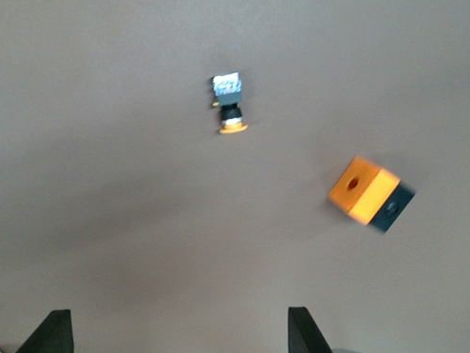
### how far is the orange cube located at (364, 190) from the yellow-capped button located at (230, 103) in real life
21.3 cm

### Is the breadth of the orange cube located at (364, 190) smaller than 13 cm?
yes

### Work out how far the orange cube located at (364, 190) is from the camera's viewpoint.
48.9 cm

